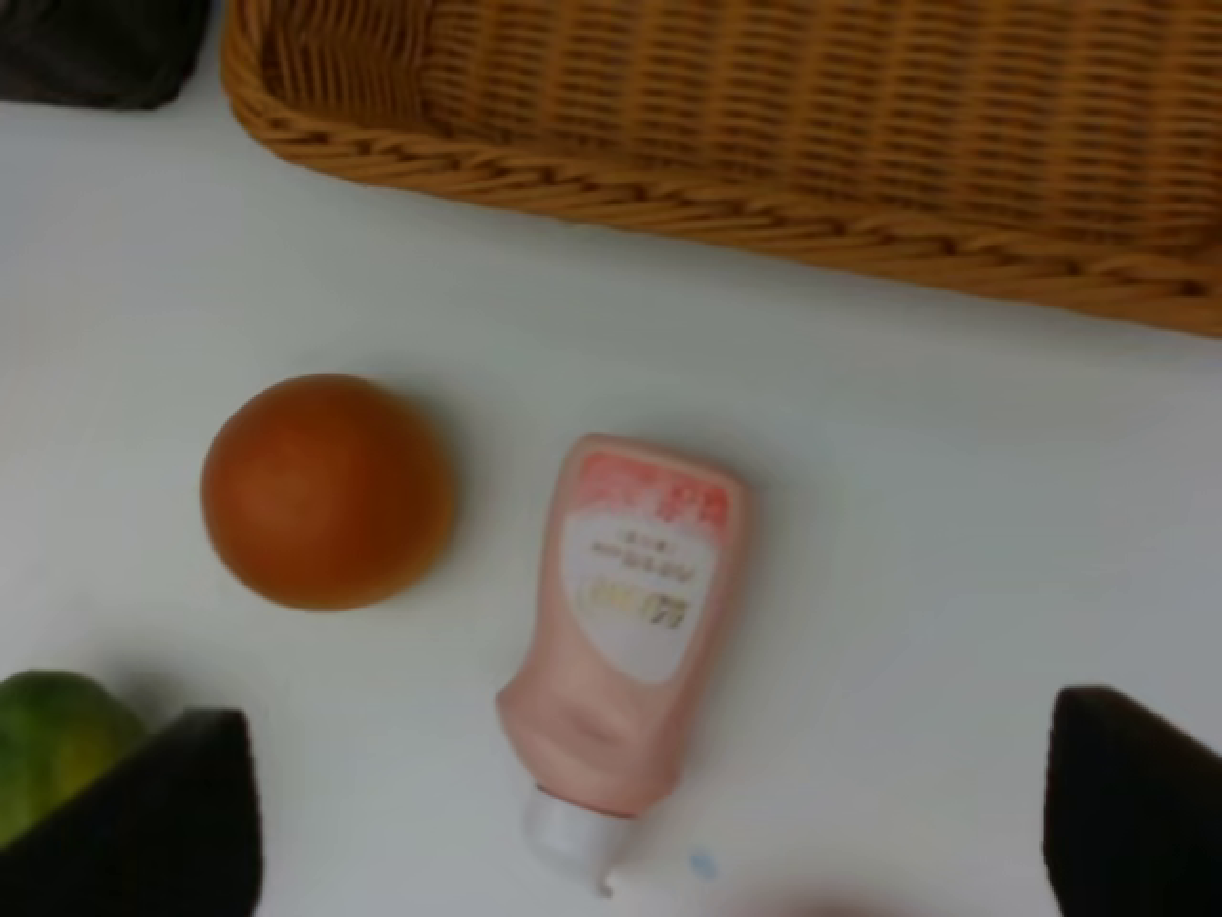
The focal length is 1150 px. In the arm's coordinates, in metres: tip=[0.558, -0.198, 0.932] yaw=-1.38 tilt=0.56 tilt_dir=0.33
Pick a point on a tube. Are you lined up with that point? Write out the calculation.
Tube: pixel (632, 610)
Spot straight below the gripper: (686, 696)
Error right in the picture: about -0.014 m
Error up in the picture: about 0.023 m
Picture right, in the arm's axes = (cos(yaw), sin(yaw)) = (cos(-1.38), sin(-1.38)) = (0.190, -0.982)
Picture up, in the arm's axes = (-sin(yaw), cos(yaw)) = (0.982, 0.190)
Move = error right * picture right + error up * picture up = -0.014 * (0.190, -0.982) + 0.023 * (0.982, 0.190) = (0.020, 0.018) m
New position = tip + move = (0.558, -0.198) + (0.020, 0.018) = (0.578, -0.180) m
Length of the move = sqrt(0.020^2 + 0.018^2) = 0.027 m
Lined up (within 0.02 m)? 0.027 >= 0.02, so no
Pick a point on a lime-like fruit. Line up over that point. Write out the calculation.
Lime-like fruit: pixel (48, 746)
Spot straight below the gripper: (686, 696)
Error right in the picture: about -0.166 m
Error up in the picture: about -0.012 m
Picture right, in the arm's axes = (cos(yaw), sin(yaw)) = (cos(-1.38), sin(-1.38)) = (0.190, -0.982)
Picture up, in the arm's axes = (-sin(yaw), cos(yaw)) = (0.982, 0.190)
Move = error right * picture right + error up * picture up = -0.166 * (0.190, -0.982) + (-0.012) * (0.982, 0.190) = (-0.043, 0.161) m
New position = tip + move = (0.558, -0.198) + (-0.043, 0.161) = (0.515, -0.037) m
Length of the move = sqrt((-0.043)^2 + 0.161^2) = 0.167 m
Already lined up (within 0.02 m)? 0.167 >= 0.02, so no
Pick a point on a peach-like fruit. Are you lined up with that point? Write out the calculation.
Peach-like fruit: pixel (329, 490)
Spot straight below the gripper: (686, 696)
Error right in the picture: about -0.094 m
Error up in the picture: about 0.055 m
Picture right, in the arm's axes = (cos(yaw), sin(yaw)) = (cos(-1.38), sin(-1.38)) = (0.190, -0.982)
Picture up, in the arm's axes = (-sin(yaw), cos(yaw)) = (0.982, 0.190)
Move = error right * picture right + error up * picture up = -0.094 * (0.190, -0.982) + 0.055 * (0.982, 0.190) = (0.036, 0.103) m
New position = tip + move = (0.558, -0.198) + (0.036, 0.103) = (0.594, -0.095) m
Length of the move = sqrt(0.036^2 + 0.103^2) = 0.109 m
Lined up (within 0.02 m)? 0.109 >= 0.02, so no
